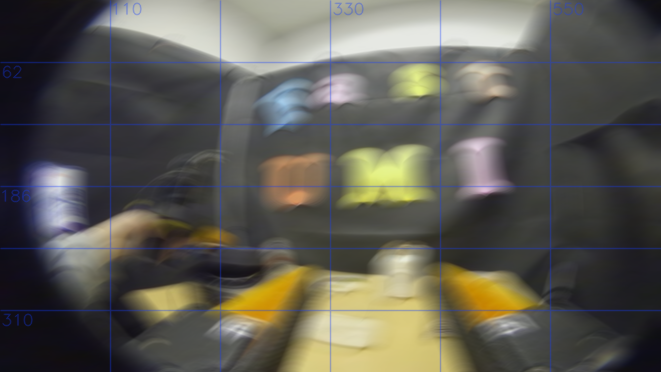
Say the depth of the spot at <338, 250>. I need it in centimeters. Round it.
106 cm

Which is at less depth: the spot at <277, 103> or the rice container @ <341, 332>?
The rice container @ <341, 332>

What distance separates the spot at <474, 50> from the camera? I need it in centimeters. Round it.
96 cm

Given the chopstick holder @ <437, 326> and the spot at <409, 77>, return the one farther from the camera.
The spot at <409, 77>

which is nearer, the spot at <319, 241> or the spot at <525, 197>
The spot at <525, 197>

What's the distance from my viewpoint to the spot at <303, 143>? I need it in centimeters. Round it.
120 cm

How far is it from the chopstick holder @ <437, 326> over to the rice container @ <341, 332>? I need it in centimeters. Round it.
23 cm

